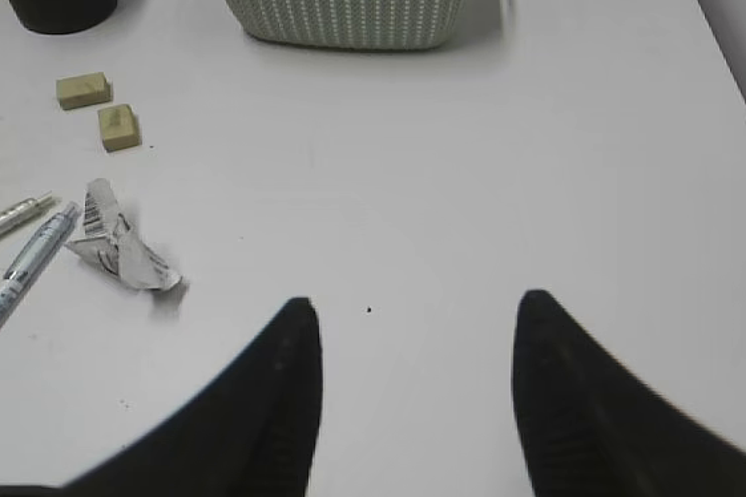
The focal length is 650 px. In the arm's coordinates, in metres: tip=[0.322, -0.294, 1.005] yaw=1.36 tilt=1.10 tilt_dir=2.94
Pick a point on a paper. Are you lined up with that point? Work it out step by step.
Paper: pixel (123, 246)
Going straight down, the gripper lands: below the picture
Error right in the picture ~ -0.170 m
Error up in the picture ~ 0.165 m
Picture right, in the arm's axes = (cos(yaw), sin(yaw)) = (cos(1.36), sin(1.36)) = (0.209, 0.978)
Picture up, in the arm's axes = (-sin(yaw), cos(yaw)) = (-0.978, 0.209)
Move = error right * picture right + error up * picture up = -0.170 * (0.209, 0.978) + 0.165 * (-0.978, 0.209) = (-0.197, -0.132) m
Goal = tip + move = (0.322, -0.294) + (-0.197, -0.132) = (0.125, -0.426) m
Length of the move = sqrt((-0.197)**2 + (-0.132)**2) = 0.237 m
Lined up (within 0.02 m)? 0.237 >= 0.02, so no
